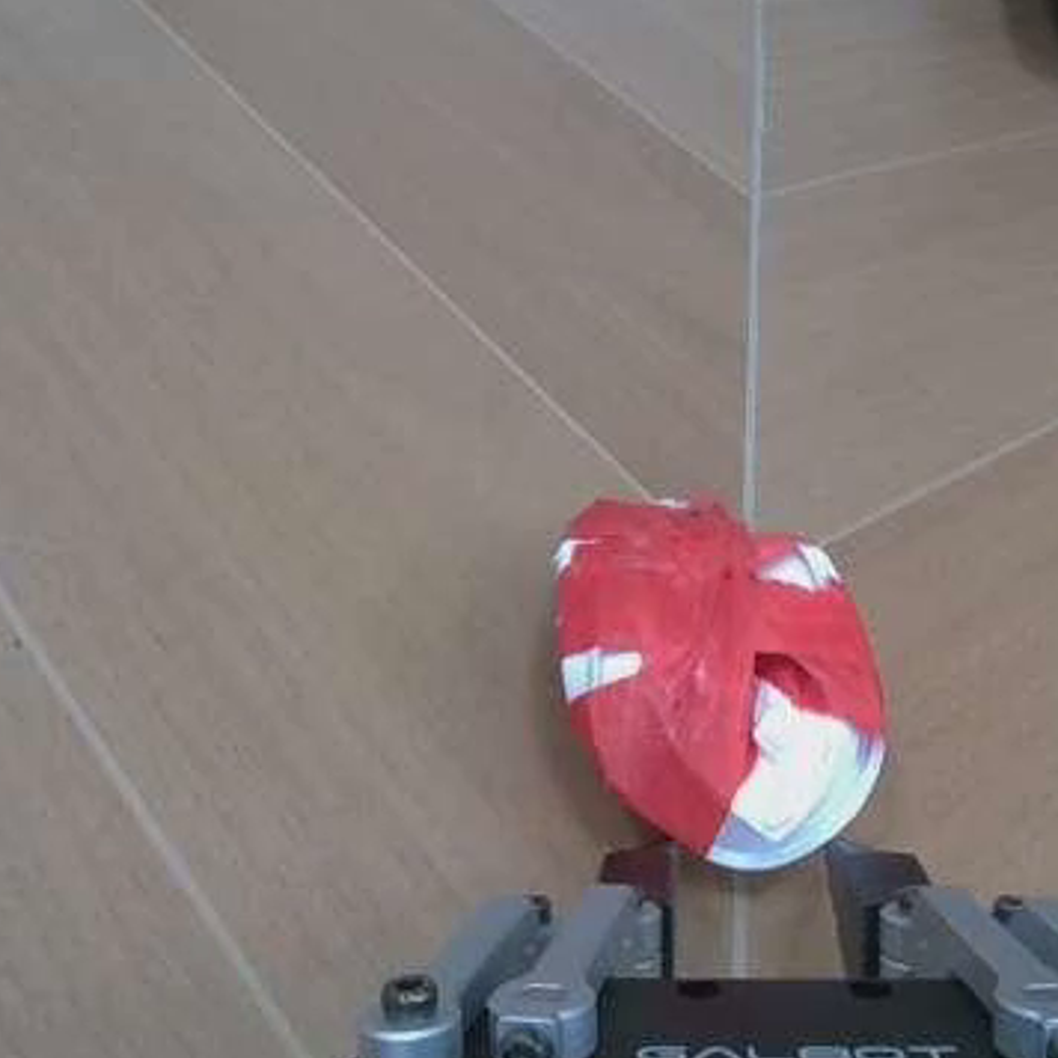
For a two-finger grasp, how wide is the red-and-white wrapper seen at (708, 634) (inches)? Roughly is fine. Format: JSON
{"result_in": 2}
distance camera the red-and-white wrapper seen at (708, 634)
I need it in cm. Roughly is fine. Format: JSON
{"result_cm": 21}
